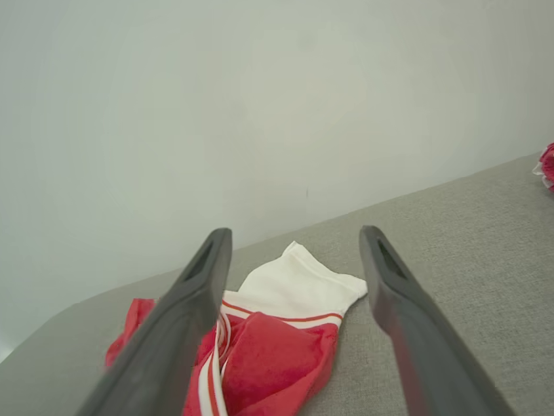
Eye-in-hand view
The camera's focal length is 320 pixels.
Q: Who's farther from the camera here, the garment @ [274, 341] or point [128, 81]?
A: point [128, 81]
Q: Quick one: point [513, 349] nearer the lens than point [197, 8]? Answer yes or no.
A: yes
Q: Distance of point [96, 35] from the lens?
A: approx. 58.1 cm
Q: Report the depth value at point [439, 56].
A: approx. 47.5 cm
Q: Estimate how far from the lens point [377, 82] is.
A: approx. 51.2 cm
